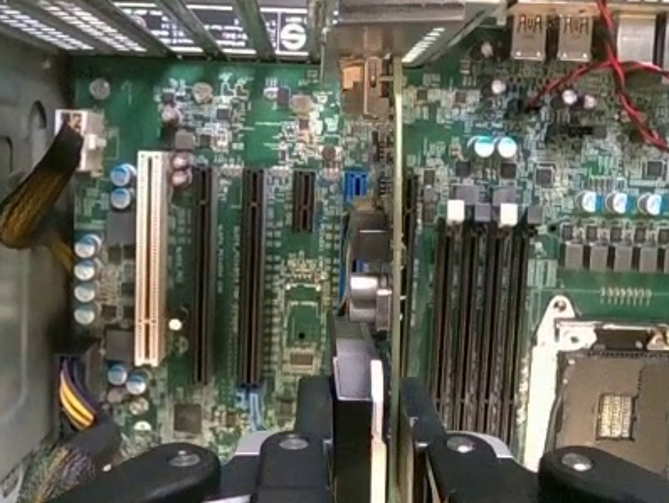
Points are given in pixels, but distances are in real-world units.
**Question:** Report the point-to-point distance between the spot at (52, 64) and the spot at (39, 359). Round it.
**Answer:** about 5 inches

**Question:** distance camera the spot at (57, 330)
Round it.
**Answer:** about 11 inches

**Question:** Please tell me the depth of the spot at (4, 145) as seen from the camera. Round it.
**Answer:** about 9 inches

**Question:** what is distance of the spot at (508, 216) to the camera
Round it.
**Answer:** about 10 inches

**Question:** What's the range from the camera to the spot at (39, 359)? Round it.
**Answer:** about 10 inches

